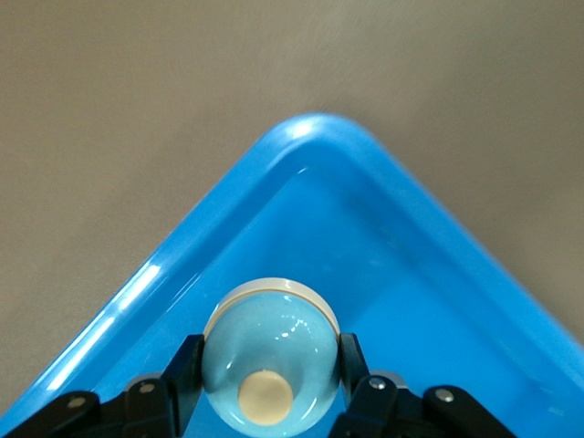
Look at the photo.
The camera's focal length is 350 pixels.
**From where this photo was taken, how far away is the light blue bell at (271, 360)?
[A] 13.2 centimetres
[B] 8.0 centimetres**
A

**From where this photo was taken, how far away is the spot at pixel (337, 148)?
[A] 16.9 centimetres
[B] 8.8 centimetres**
A

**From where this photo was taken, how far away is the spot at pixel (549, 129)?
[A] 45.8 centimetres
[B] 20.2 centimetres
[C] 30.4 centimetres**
B

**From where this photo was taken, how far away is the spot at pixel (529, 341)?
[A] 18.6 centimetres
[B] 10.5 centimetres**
A

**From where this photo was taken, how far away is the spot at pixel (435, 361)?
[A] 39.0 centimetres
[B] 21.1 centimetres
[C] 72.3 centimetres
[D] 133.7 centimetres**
B

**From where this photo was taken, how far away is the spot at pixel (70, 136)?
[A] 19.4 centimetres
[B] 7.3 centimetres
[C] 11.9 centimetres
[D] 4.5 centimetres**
A

